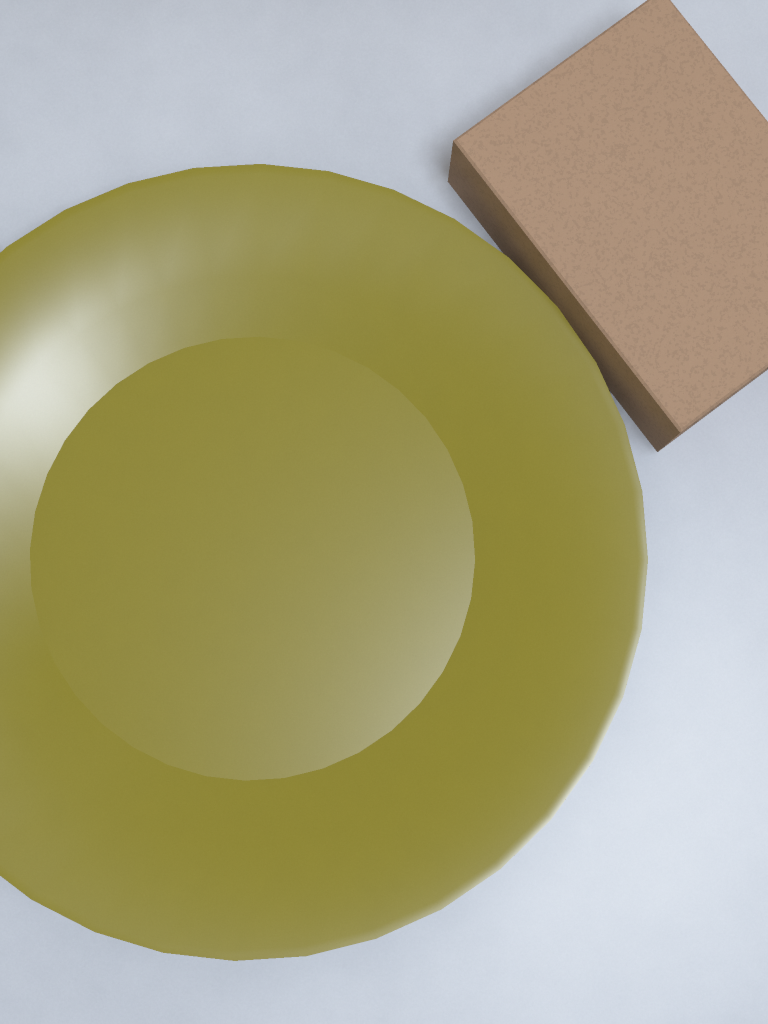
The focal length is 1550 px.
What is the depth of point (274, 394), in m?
0.484
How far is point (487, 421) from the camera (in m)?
0.478
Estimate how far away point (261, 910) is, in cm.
45.4
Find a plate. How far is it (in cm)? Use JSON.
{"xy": [294, 561], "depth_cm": 47.8}
